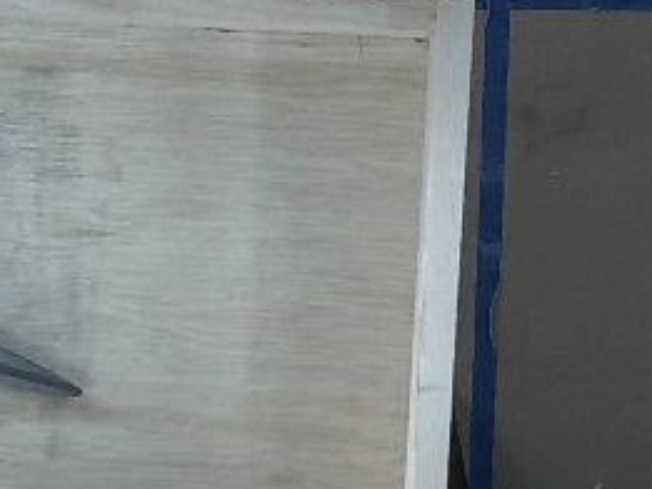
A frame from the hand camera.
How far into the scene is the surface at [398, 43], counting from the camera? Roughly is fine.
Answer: Around 35 cm.
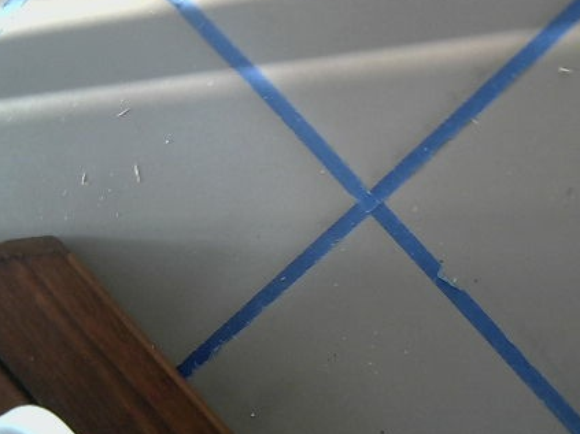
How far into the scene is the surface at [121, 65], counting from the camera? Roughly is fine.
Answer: Around 39 cm.
